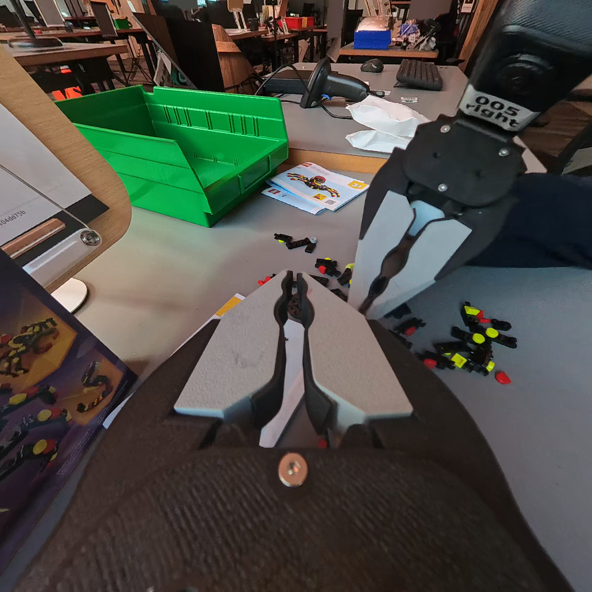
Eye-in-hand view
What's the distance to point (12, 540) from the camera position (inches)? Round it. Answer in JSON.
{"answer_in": 5}
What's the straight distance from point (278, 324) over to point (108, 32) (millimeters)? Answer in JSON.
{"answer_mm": 5205}
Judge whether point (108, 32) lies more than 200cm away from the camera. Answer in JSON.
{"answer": true}
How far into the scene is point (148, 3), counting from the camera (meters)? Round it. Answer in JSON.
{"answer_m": 4.32}
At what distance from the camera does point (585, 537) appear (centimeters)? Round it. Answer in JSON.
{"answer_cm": 13}
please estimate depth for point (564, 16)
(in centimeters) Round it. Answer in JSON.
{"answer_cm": 9}
